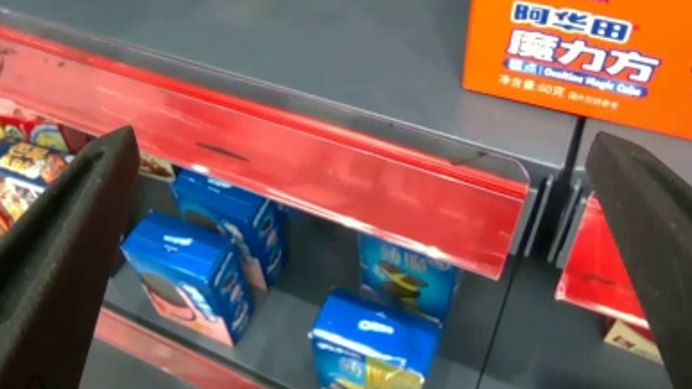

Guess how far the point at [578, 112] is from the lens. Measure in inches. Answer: about 8.9 inches
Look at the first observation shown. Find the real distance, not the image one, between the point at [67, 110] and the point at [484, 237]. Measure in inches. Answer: about 8.3 inches
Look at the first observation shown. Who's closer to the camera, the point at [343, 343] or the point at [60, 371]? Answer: the point at [60, 371]
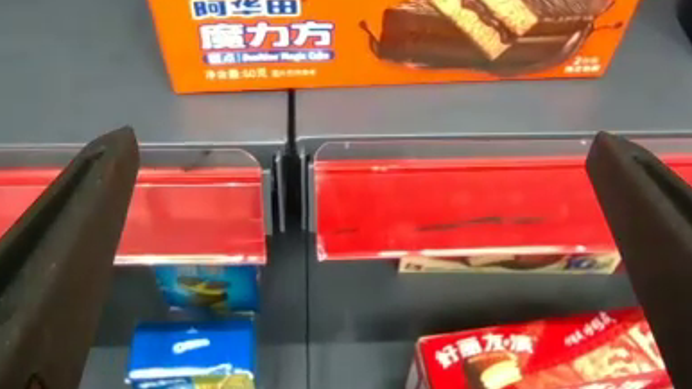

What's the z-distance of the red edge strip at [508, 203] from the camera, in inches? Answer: about 9.0 inches
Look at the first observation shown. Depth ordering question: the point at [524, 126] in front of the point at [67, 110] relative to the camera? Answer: yes
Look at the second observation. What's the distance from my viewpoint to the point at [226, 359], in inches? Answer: about 18.1 inches
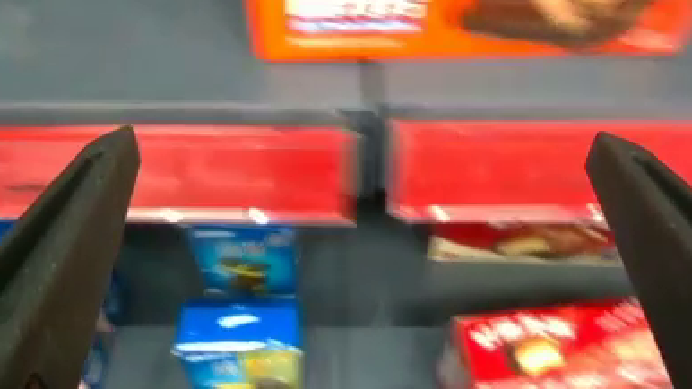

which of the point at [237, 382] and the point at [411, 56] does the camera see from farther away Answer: the point at [237, 382]
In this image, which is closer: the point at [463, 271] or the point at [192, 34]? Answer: the point at [192, 34]
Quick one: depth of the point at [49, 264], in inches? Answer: about 3.3 inches
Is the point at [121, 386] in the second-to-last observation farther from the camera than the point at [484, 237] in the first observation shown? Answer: yes
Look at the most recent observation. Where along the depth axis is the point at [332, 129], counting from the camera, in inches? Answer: about 9.2 inches
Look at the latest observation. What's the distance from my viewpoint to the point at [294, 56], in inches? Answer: about 9.9 inches
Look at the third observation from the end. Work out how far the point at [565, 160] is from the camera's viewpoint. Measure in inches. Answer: about 8.6 inches
